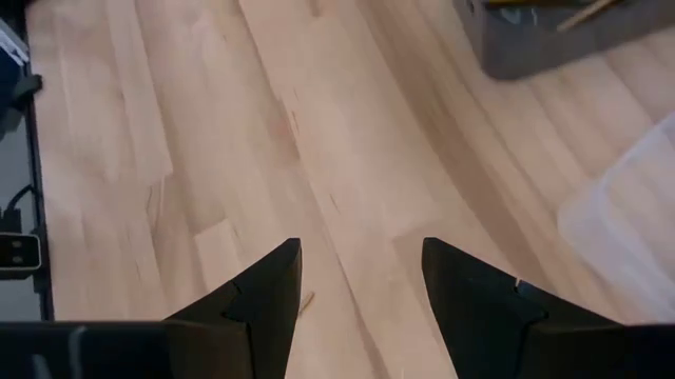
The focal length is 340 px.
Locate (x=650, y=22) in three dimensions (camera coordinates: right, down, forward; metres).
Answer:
(0.242, -0.130, 0.260)

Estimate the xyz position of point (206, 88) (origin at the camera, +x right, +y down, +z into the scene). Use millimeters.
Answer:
(-145, -117, 387)

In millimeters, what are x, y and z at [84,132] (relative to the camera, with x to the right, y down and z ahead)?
(-321, -77, 436)

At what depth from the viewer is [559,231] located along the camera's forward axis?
0.818ft

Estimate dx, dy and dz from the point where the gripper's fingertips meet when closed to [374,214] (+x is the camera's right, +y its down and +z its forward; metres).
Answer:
(0.024, 0.001, 0.186)

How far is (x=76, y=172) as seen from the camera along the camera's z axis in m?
0.424

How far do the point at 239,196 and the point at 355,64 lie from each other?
173 mm

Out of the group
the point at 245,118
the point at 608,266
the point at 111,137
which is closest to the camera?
the point at 608,266

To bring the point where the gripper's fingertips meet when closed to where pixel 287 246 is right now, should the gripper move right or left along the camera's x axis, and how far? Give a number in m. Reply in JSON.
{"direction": "left", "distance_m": 0.024}

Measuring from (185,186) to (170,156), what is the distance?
4.5 centimetres

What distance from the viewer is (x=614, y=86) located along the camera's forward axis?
259 mm

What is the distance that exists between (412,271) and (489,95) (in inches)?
6.34

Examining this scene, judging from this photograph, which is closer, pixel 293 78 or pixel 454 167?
pixel 454 167

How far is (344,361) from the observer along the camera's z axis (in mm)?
275

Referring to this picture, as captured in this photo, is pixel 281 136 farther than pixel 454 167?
Yes

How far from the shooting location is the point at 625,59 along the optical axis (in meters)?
0.261

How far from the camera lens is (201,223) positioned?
0.347 metres

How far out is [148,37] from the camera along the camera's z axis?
1.438 feet

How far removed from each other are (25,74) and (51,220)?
0.827 feet

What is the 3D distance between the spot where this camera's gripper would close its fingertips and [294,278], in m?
0.030

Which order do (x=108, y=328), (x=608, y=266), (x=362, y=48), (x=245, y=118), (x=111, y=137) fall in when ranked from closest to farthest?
(x=108, y=328) → (x=608, y=266) → (x=362, y=48) → (x=245, y=118) → (x=111, y=137)

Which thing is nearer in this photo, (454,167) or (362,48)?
(454,167)

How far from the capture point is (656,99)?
24.9 cm

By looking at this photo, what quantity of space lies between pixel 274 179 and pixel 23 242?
308mm

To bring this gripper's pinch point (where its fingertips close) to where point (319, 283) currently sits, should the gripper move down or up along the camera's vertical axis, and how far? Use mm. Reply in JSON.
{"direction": "down", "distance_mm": 61}

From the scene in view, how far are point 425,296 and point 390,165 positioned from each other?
112 mm

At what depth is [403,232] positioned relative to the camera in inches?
11.18
